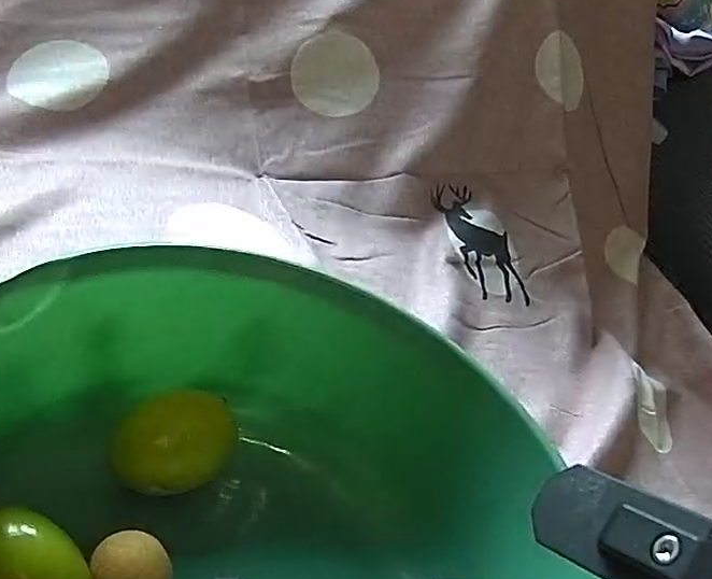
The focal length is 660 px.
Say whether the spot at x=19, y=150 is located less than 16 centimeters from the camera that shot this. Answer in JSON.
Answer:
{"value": false}
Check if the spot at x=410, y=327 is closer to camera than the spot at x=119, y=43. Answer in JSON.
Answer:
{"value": true}
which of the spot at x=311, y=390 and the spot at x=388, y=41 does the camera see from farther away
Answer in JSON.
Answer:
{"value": "spot at x=388, y=41"}
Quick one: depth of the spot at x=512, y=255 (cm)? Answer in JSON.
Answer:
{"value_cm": 48.1}
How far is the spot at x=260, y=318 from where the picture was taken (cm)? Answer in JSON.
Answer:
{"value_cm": 23.0}
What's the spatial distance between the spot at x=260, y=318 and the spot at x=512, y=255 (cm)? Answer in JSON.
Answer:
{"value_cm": 29.3}
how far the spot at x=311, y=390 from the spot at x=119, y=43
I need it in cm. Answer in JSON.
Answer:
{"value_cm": 31.3}
